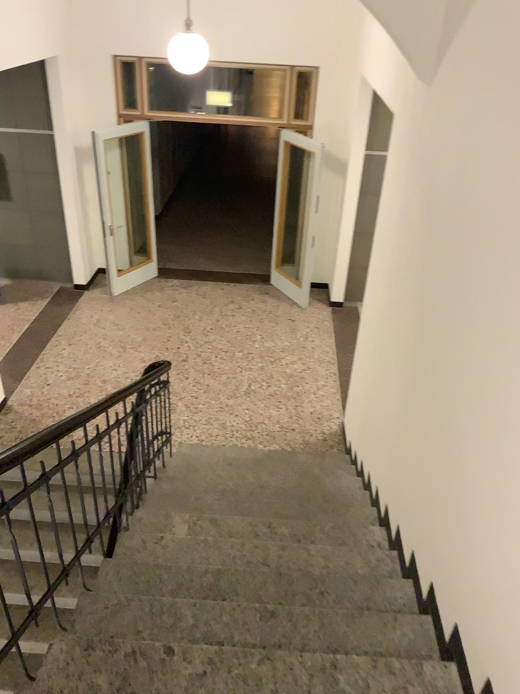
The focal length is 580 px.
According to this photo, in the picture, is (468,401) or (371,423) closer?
(468,401)

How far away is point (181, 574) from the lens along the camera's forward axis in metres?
2.81

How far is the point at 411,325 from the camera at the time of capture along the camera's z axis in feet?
10.5

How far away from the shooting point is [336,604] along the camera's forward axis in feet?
8.45

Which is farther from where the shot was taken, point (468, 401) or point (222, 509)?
point (222, 509)

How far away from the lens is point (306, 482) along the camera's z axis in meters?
4.30

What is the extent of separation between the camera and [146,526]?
341 cm

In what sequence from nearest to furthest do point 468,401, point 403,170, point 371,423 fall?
1. point 468,401
2. point 403,170
3. point 371,423

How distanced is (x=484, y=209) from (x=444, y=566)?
145cm

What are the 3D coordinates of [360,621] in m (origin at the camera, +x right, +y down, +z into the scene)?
(0.43, 1.19, 2.44)

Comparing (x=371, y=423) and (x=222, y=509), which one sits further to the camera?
(x=371, y=423)

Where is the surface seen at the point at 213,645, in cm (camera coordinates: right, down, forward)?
(-17, 119, 224)

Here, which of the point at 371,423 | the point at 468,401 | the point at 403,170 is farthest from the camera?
the point at 371,423

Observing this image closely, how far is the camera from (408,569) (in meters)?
2.94

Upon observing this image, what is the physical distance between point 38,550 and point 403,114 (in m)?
3.21

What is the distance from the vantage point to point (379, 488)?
3715mm

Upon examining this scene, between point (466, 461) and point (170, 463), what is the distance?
2824 mm

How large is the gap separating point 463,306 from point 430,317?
462mm

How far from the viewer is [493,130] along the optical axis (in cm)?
214

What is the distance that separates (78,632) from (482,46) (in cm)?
288

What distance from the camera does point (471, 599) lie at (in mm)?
2068

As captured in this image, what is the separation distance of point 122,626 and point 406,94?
3306 millimetres

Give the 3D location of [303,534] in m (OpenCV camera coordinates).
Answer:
(0.26, 1.14, 3.38)
